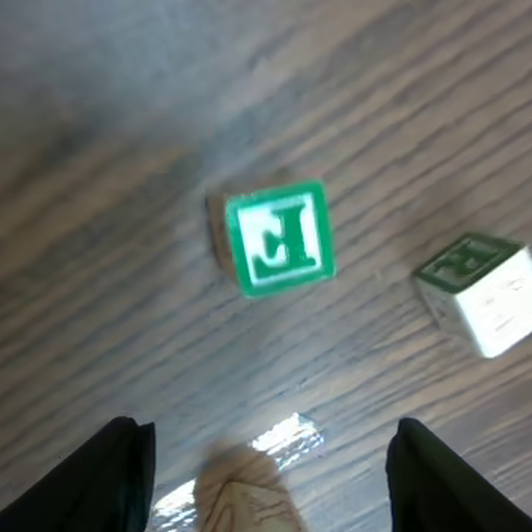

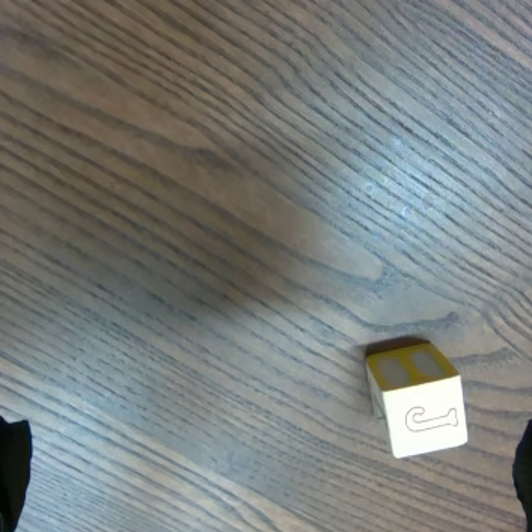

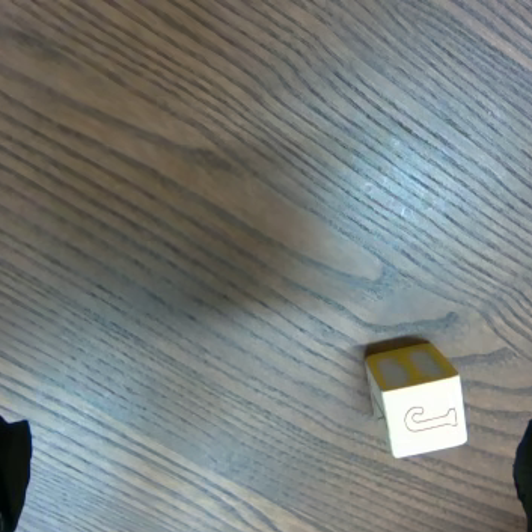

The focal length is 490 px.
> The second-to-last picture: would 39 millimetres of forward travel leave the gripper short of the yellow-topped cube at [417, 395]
Yes
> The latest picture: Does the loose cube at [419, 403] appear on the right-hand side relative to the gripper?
Yes
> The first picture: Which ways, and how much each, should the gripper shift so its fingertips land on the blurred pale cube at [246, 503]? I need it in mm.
left: 2, down: 87, forward: 56
